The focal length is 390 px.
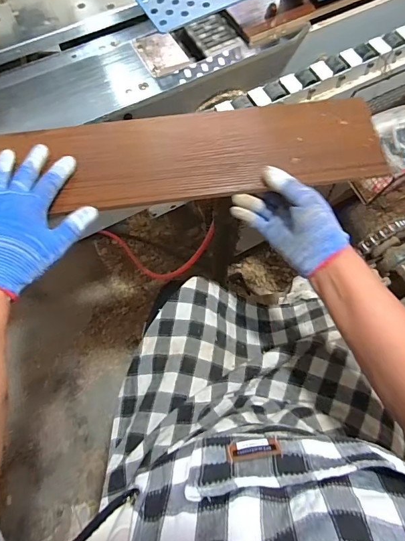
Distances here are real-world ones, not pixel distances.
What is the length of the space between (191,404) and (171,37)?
1.700 ft

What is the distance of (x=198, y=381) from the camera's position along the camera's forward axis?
562 mm

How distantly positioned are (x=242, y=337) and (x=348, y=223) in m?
1.026

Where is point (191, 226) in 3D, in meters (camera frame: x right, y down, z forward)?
(-0.041, -0.168, 1.465)

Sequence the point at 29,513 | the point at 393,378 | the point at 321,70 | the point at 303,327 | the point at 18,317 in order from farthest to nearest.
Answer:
the point at 18,317 → the point at 29,513 → the point at 303,327 → the point at 321,70 → the point at 393,378

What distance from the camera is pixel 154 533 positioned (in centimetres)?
25.8

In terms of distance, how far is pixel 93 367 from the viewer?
128.2cm

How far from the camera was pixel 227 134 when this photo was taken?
464 millimetres

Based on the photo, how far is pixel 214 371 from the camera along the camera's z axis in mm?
586

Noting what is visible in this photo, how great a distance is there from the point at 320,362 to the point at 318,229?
0.921ft

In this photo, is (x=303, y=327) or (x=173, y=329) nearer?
(x=173, y=329)

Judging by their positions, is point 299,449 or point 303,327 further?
point 303,327

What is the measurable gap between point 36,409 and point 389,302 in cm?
122.6

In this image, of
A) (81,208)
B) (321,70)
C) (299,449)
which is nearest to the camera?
(299,449)

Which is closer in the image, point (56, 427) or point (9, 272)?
point (9, 272)

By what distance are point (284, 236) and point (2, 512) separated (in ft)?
3.941

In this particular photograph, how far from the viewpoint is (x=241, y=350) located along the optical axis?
645mm

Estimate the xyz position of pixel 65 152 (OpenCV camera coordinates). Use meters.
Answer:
(-0.159, -0.138, 0.446)

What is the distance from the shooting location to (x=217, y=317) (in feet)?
2.065

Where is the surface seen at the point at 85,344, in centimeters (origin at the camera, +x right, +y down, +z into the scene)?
(-38.6, 24.3, 128.7)

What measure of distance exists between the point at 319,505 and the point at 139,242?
1236 millimetres

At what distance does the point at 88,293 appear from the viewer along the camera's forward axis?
1.367 metres

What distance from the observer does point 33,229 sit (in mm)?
392
